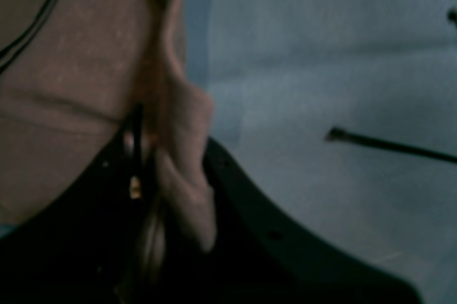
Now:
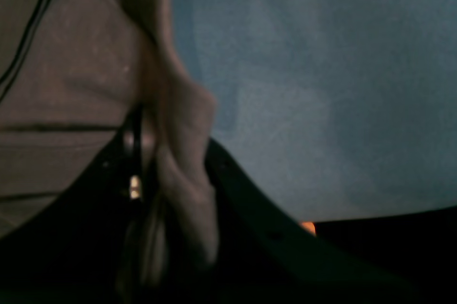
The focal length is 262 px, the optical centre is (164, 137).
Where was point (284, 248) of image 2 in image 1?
on the gripper
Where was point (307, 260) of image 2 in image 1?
on the gripper
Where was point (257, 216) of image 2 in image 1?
on the gripper
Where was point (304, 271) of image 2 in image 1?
on the gripper
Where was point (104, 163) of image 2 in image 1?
on the gripper
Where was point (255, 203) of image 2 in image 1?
on the gripper
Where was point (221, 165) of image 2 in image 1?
on the gripper
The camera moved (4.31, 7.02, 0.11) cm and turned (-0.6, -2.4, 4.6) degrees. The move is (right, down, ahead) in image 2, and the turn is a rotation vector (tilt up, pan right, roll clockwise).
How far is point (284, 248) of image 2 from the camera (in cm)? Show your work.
Match in image 1: it moves with the camera, so can't triangulate
Depth ≈ 5.3 cm
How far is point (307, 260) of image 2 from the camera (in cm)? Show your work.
Match in image 1: it moves with the camera, so can't triangulate
Depth ≈ 5.0 cm
